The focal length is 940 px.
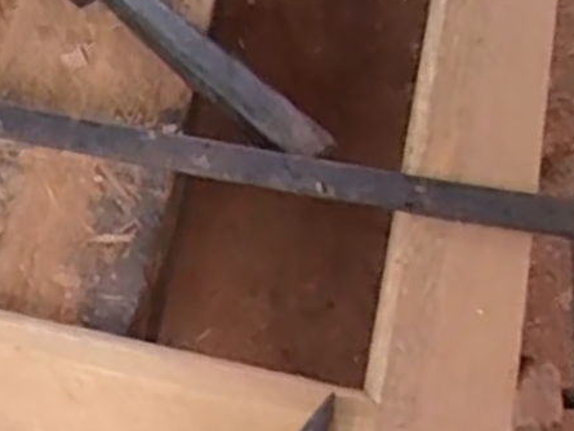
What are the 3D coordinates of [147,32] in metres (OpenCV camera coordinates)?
(-0.122, -0.158, 0.819)

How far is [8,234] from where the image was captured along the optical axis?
0.748 m

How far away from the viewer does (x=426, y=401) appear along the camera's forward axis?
67.9 cm

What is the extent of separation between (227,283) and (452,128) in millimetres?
688

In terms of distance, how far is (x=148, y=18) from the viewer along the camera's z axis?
0.817 metres

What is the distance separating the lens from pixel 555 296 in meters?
0.726

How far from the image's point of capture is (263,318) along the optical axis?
1.404 m

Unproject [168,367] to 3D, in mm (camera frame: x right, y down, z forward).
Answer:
(-88, 111, 681)

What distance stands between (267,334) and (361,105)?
49.3 centimetres

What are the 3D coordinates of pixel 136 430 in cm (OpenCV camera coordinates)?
(-10.7, 15.2, 65.4)

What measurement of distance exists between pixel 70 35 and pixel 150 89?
0.092 meters

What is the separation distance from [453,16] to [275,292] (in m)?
0.661

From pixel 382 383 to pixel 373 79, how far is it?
3.475ft

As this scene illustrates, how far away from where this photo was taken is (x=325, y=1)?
164.6cm

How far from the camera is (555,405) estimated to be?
0.690 metres

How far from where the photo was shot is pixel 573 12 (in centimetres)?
162.1

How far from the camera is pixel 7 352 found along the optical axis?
0.669 metres
